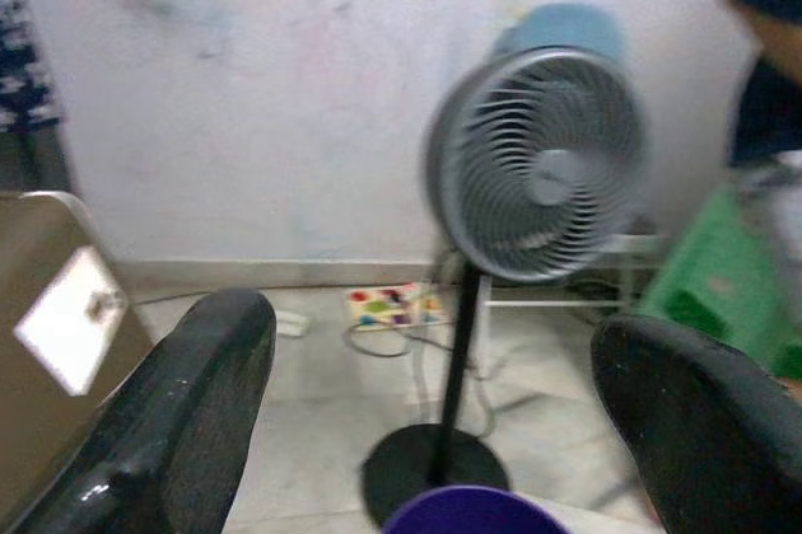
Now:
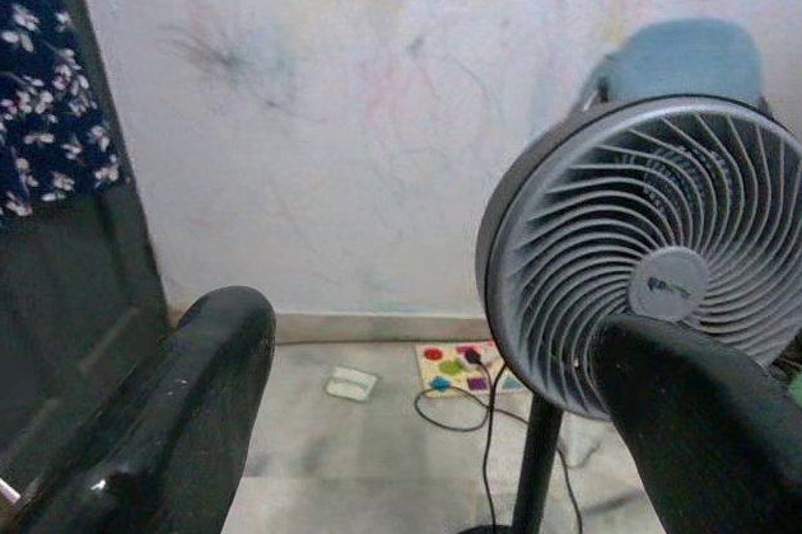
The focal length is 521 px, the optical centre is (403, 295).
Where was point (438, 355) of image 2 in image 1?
[363, 297]
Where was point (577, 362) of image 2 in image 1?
[499, 240]
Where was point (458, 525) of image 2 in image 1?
[393, 427]
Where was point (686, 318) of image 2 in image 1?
[563, 201]
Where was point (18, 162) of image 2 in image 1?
out of view
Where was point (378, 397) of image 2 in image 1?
[313, 333]
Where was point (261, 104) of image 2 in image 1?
[195, 55]
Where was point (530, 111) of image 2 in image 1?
[442, 74]
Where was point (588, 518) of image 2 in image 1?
[496, 414]
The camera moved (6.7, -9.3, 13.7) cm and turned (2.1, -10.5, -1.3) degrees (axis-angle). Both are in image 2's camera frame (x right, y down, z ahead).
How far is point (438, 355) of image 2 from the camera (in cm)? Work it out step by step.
Match in image 1: (363, 297)
Lens distortion: small
With the camera's turn undone = (363, 297) rotated by (-2.1, 10.5, 1.3) degrees = (459, 316)
Parallax in y = 316 - 355 = -39 px
Pixels from centre = 316 - 295 = 21 px
Depth = (focal length × move down - pixels from centre × move ahead) / parallax = (521 × (-9.3) - 21 × 13.7) / (-39) = (-4845.3 - 287.7) / (-39) = -5133 / (-39) = 131.6 cm
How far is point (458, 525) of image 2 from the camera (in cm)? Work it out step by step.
Match in image 1: (393, 427)
Lens distortion: small
With the camera's turn undone = (393, 427) rotated by (-2.1, 10.5, 1.3) degrees = (486, 450)
Parallax in y = 450 - 525 = -75 px
Pixels from centre = 450 - 295 = 155 px
Depth = (focal length × move down - pixels from centre × move ahead) / parallax = (521 × (-9.3) - 155 × 13.7) / (-75) = (-4845.3 - 2123.5) / (-75) = -6968.8 / (-75) = 92.9 cm
